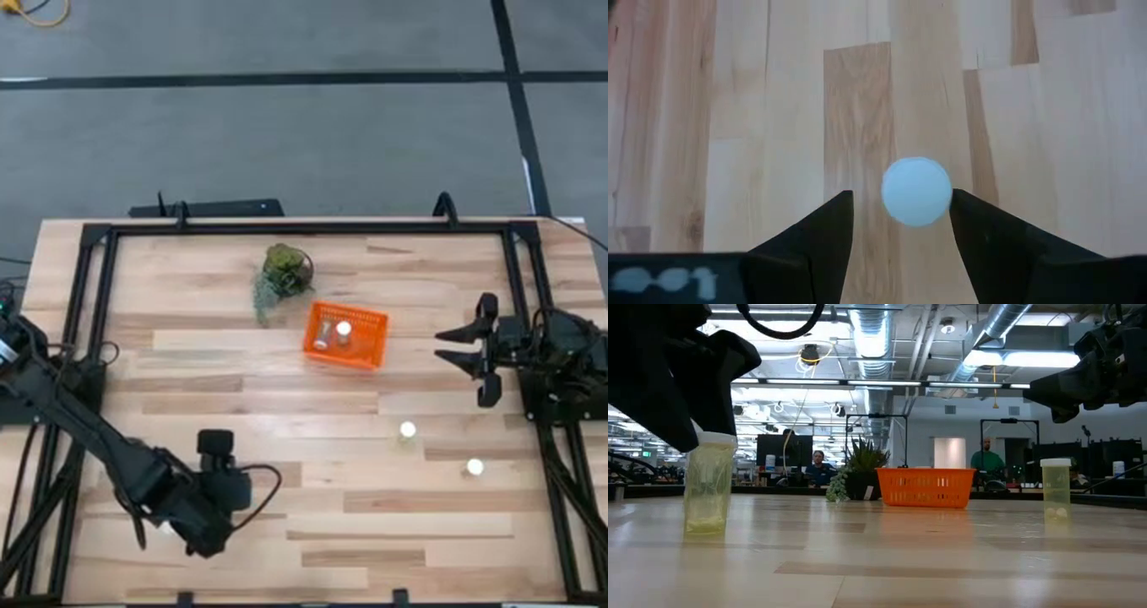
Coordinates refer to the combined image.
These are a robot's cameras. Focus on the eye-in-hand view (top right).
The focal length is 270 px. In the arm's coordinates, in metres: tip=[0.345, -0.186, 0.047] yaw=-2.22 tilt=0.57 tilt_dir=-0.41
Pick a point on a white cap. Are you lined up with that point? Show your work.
White cap: pixel (917, 191)
Going straight down, the gripper lands at: (905, 203)
Gap right in the picture ≈ 0.006 m
Gap up in the picture ≈ 0.004 m
Picture right, in the arm's axes = (cos(yaw), sin(yaw)) = (cos(-2.22), sin(-2.22)) = (-0.605, -0.797)
Picture up, in the arm's axes = (-sin(yaw), cos(yaw)) = (0.797, -0.605)
Move = gap right × picture right + gap up × picture up = 0.006 × (-0.605, -0.797) + 0.004 × (0.797, -0.605) = (0.000, -0.007) m
New position = tip + move = (0.345, -0.186) + (0.000, -0.007) = (0.345, -0.193) m
Length of the move = √(0.000² + (-0.007)²) = 0.007 m
Lined up (within 0.02 m)? 0.007 < 0.02, so yes
